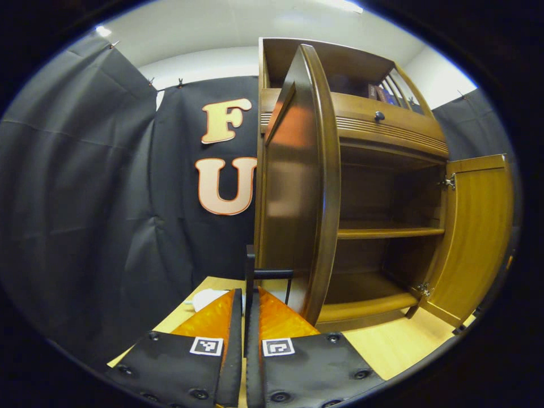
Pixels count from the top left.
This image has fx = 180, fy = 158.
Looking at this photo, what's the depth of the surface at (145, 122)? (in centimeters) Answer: 72.9cm
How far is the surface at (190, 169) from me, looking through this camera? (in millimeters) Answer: 862mm
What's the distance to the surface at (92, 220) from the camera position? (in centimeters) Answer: 46.4cm
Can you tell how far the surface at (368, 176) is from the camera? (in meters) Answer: 0.700m
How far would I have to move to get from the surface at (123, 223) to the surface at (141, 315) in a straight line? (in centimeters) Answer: 56.7cm
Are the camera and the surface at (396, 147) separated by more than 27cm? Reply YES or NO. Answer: YES
